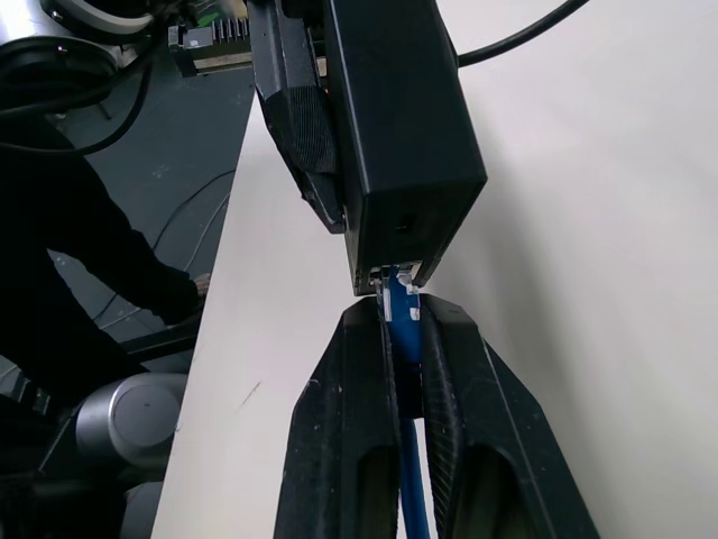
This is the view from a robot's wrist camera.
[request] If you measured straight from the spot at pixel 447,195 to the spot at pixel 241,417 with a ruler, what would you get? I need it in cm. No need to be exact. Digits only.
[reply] 20
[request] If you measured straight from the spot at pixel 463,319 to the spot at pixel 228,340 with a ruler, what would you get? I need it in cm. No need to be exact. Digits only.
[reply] 21
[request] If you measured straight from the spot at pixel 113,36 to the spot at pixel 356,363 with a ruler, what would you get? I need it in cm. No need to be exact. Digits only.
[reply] 24
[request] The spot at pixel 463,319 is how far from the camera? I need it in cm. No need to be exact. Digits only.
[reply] 8
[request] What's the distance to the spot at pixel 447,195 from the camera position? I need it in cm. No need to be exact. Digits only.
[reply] 7
